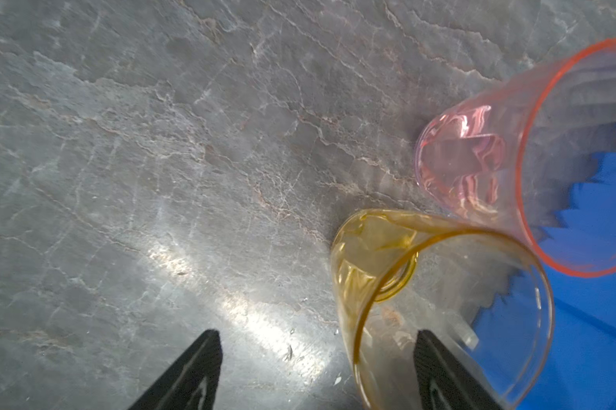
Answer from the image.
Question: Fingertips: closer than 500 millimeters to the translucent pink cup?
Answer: yes

